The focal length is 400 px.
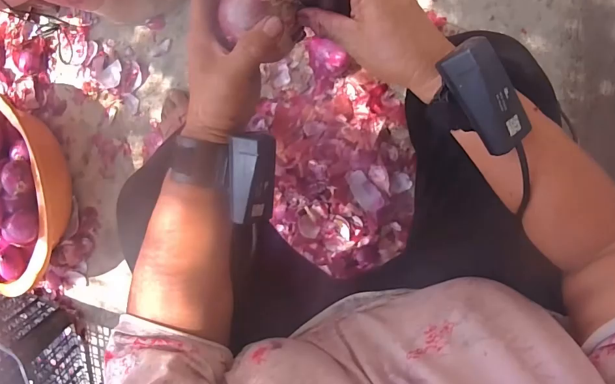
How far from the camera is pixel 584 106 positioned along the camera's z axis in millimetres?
697

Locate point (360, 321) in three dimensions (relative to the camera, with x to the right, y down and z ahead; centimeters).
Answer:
(4.5, 11.4, 33.4)

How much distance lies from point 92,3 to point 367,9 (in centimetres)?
63.3

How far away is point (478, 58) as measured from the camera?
19.9 cm

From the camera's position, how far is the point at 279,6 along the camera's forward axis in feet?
0.904

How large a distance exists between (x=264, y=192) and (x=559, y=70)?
74.0cm

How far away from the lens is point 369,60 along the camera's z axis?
0.268 meters

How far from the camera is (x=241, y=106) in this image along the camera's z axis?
0.299m

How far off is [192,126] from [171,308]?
15.3 cm

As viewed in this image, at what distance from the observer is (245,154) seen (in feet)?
0.942

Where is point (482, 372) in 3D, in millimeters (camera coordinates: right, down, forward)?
(101, 109, 204)

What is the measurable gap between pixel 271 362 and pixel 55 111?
0.925 m

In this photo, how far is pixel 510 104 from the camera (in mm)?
212

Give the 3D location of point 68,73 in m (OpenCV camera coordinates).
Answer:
(-0.602, -0.284, 0.840)

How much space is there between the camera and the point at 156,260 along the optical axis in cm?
31.6

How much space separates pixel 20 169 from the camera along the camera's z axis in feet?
2.196
